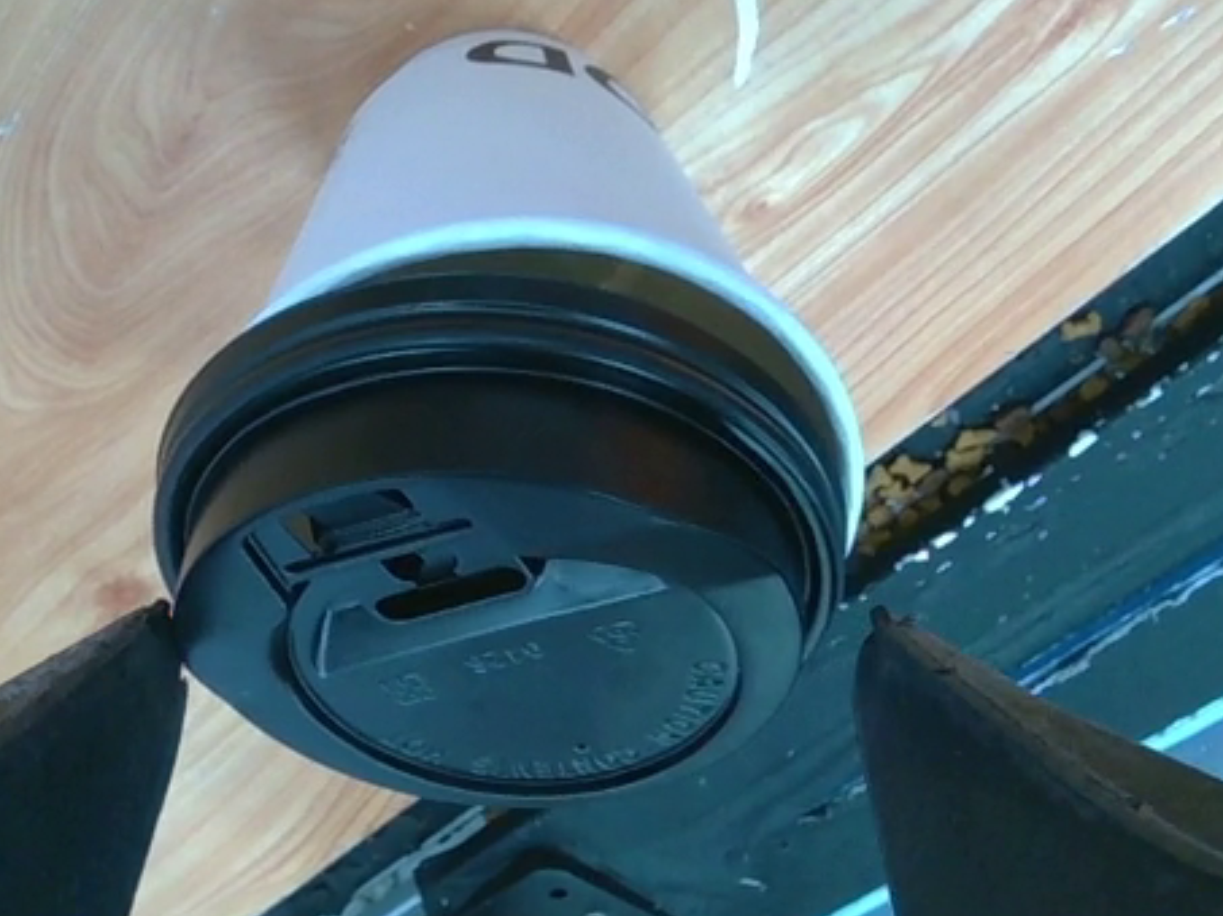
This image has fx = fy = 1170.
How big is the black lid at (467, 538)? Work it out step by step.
Real size ≈ 7.8 cm
Endpoints: (180, 603), (831, 458)
Size in pixels = sqrt((831 - 180)^2 + (603 - 458)^2) = 667 px
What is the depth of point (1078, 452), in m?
0.292
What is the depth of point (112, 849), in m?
0.121
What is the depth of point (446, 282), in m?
0.125
